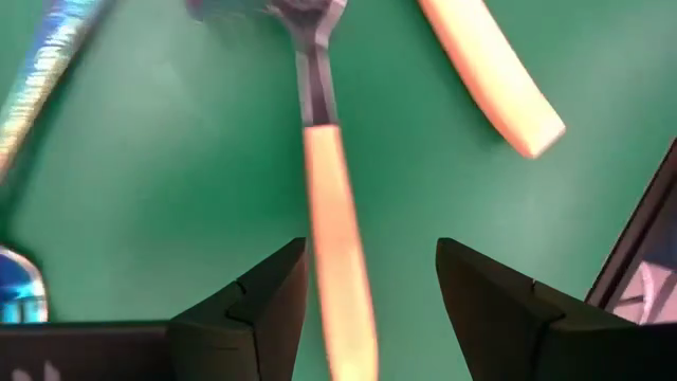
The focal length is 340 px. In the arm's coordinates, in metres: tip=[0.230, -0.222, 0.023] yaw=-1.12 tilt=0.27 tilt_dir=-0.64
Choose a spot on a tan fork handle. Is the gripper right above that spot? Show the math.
Tan fork handle: pixel (336, 233)
Going straight down, the gripper lands at: (367, 245)
Gap right in the picture ≈ -0.011 m
Gap up in the picture ≈ 0.005 m
Picture right, in the arm's axes = (cos(yaw), sin(yaw)) = (cos(-1.12), sin(-1.12)) = (0.436, -0.900)
Picture up, in the arm's axes = (-sin(yaw), cos(yaw)) = (0.900, 0.436)
Move = gap right × picture right + gap up × picture up = -0.011 × (0.436, -0.900) + 0.005 × (0.900, 0.436) = (0.000, 0.012) m
New position = tip + move = (0.230, -0.222) + (0.000, 0.012) = (0.230, -0.210) m
Length of the move = √(0.000² + 0.012²) = 0.012 m
Lined up (within 0.02 m)? 0.012 < 0.02, so yes
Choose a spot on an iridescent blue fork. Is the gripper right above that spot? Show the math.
Iridescent blue fork: pixel (48, 74)
Going straight down, the gripper lands at: (367, 245)
Gap right in the picture ≈ -0.092 m
Gap up in the picture ≈ 0.056 m
Picture right, in the arm's axes = (cos(yaw), sin(yaw)) = (cos(-1.12), sin(-1.12)) = (0.436, -0.900)
Picture up, in the arm's axes = (-sin(yaw), cos(yaw)) = (0.900, 0.436)
Move = gap right × picture right + gap up × picture up = -0.092 × (0.436, -0.900) + 0.056 × (0.900, 0.436) = (0.010, 0.107) m
New position = tip + move = (0.230, -0.222) + (0.010, 0.107) = (0.240, -0.115) m
Length of the move = √(0.010² + 0.107²) = 0.107 m
Lined up (within 0.02 m)? 0.107 ≥ 0.02, so no
